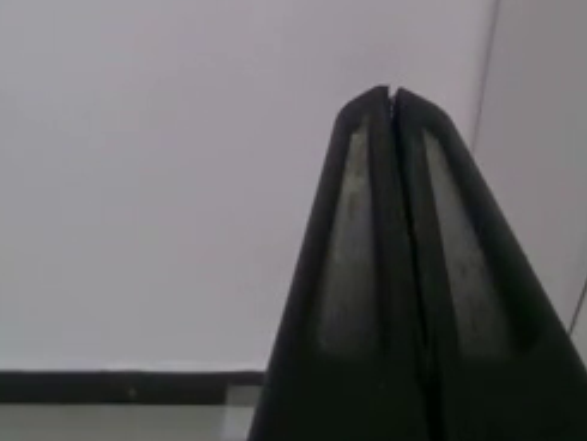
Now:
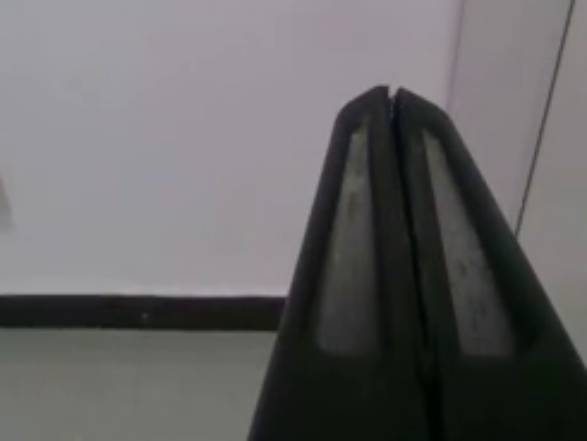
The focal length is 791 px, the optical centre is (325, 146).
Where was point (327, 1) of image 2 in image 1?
[331, 67]
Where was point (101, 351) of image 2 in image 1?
[83, 431]
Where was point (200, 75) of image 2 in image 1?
[187, 146]
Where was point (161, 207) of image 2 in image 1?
[147, 283]
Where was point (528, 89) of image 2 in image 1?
[575, 205]
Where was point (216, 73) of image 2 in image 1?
[206, 144]
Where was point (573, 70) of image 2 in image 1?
out of view
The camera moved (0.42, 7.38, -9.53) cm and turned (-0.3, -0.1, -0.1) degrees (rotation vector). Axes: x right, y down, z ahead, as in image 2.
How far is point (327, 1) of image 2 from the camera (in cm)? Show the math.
In image 1: (331, 67)
Lens distortion: small
Without the rotation = (331, 67) rotated by (0.3, 0.1, 0.1) degrees = (333, 63)
Parallax in y = 63 - 1 = 62 px
Pixels from centre = 63 - 146 = -83 px
Depth = (focal length * move down - pixels from centre * move ahead) / parallax = (791 * 7.38 - (-83) * (-9.53)) / 62 = (5837.58 - 790.99) / 62 = 5046.59 / 62 = 81.4 cm
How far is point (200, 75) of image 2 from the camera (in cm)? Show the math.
In image 1: (187, 146)
Lens distortion: small
Without the rotation = (187, 146) rotated by (0.3, 0.1, 0.1) degrees = (188, 142)
Parallax in y = 142 - 75 = 67 px
Pixels from centre = 142 - 146 = -4 px
Depth = (focal length * move down - pixels from centre * move ahead) / parallax = (791 * 7.38 - (-4) * (-9.53)) / 67 = (5837.58 - 38.12) / 67 = 5799.46 / 67 = 86.6 cm
